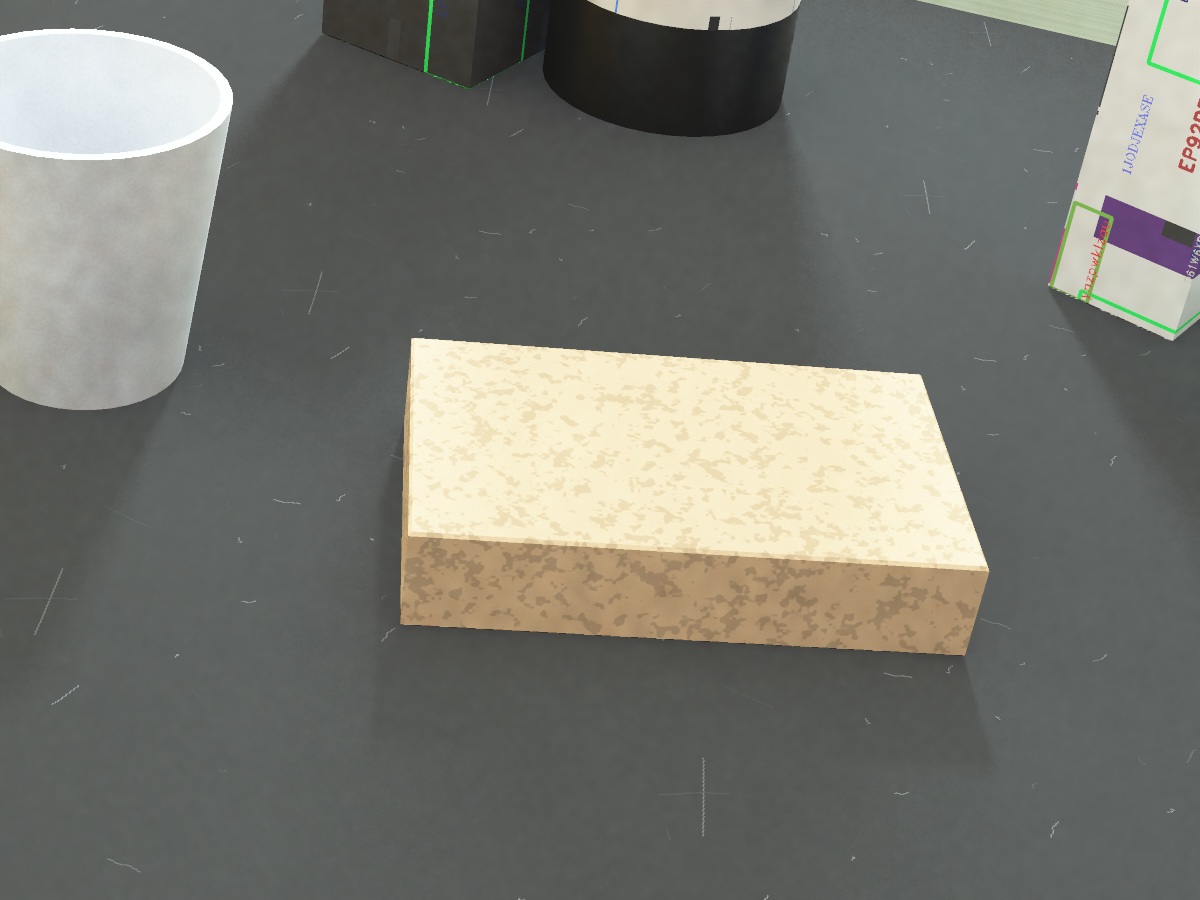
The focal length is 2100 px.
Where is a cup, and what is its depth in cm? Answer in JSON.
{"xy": [102, 215], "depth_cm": 50.9}
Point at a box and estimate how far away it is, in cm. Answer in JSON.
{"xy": [681, 501], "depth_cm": 50.2}
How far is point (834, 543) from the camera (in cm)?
49.6
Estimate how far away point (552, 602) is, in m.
0.493
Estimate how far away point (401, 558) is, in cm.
51.3
